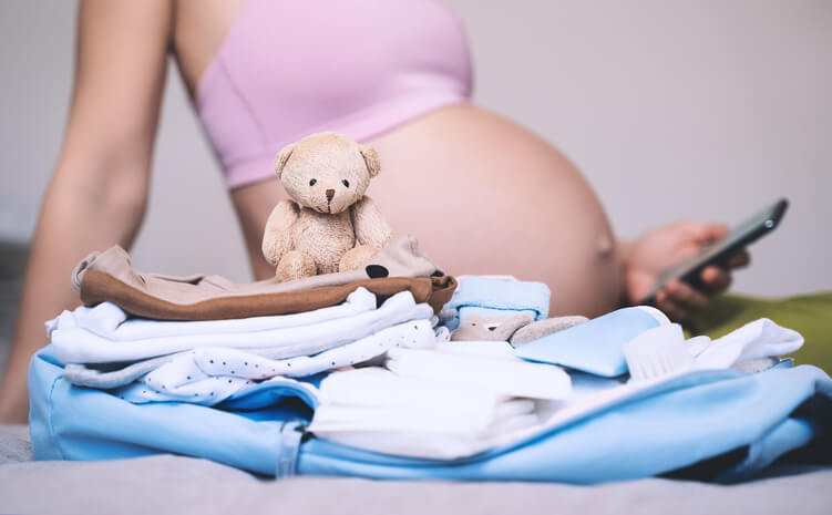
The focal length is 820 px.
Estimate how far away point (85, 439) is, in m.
0.334
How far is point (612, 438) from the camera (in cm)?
29.3
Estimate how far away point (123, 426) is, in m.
0.324
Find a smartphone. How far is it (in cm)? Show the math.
Location: (721, 248)
Endpoints: (639, 302), (788, 205)
Size in the image = sqrt((788 - 639)**2 + (302 - 205)**2) = 178 px
Real size ~ 14.0 cm
Depth = focal length * real size / size in the image = 820 * 14.0 / 178 = 64.5 cm
